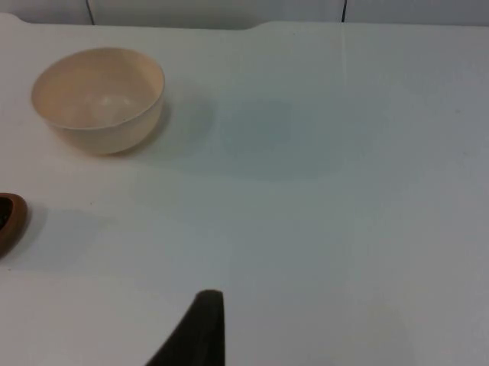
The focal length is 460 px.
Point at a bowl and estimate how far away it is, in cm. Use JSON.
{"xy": [99, 97], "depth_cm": 59.0}
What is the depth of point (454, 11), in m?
0.696
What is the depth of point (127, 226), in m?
0.477
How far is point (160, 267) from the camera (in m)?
0.444
